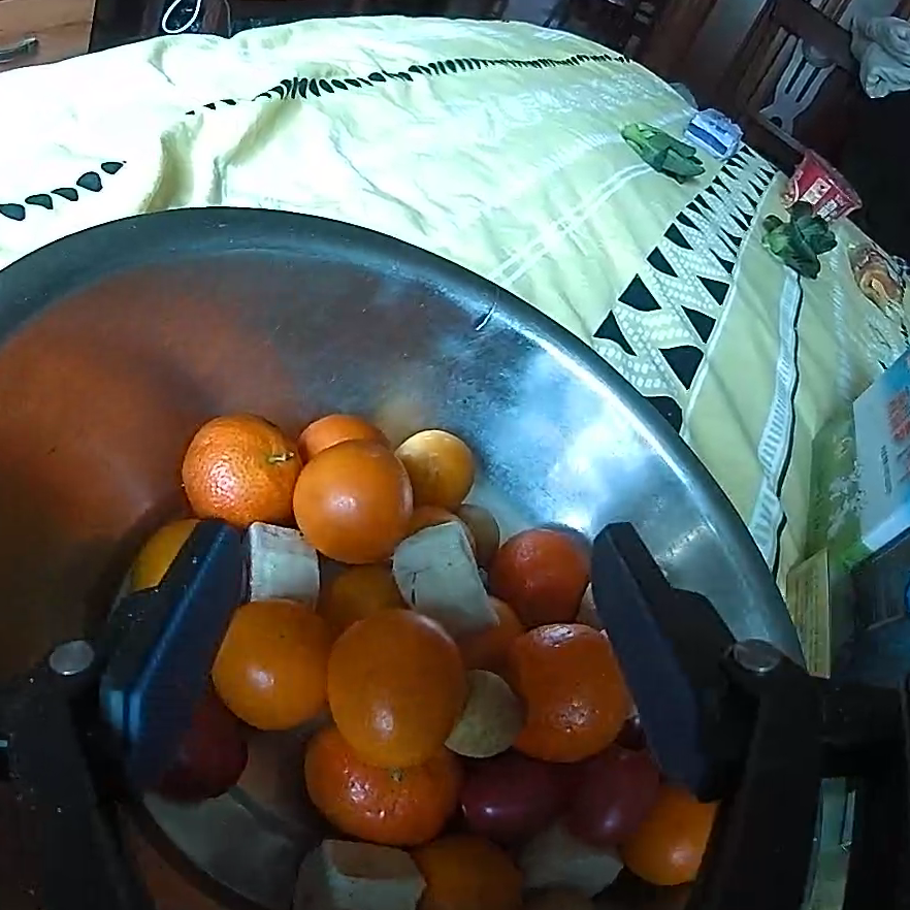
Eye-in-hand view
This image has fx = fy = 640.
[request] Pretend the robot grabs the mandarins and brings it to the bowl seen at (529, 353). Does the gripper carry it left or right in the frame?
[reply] Right
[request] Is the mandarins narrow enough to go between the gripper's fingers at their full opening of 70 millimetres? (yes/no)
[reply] Yes
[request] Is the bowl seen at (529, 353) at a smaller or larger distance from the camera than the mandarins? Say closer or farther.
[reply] Farther
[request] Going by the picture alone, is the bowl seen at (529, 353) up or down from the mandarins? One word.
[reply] Up
